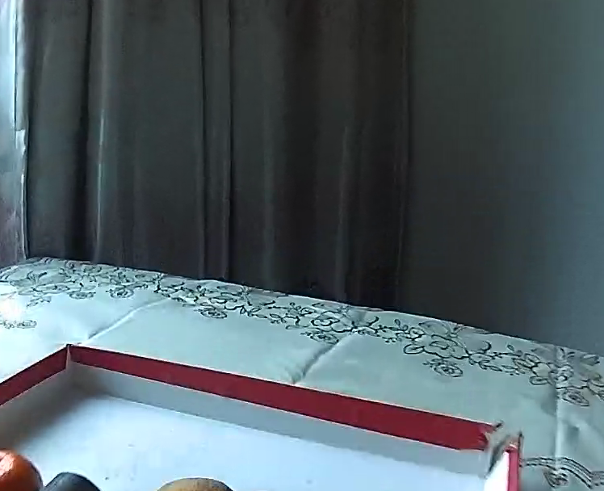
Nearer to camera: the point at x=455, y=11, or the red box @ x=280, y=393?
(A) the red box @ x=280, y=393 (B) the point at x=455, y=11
(A) the red box @ x=280, y=393
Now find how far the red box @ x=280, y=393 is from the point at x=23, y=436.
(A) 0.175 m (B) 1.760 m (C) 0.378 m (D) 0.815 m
(A) 0.175 m
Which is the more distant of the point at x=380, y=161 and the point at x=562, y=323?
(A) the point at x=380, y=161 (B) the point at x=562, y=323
(A) the point at x=380, y=161
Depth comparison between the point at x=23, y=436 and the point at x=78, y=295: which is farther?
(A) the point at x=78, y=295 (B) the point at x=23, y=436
(A) the point at x=78, y=295
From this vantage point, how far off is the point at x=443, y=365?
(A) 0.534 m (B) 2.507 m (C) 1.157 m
(A) 0.534 m
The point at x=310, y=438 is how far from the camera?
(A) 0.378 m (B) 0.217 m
(A) 0.378 m
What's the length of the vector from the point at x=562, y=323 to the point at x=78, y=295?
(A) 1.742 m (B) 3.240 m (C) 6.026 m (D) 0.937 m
(D) 0.937 m
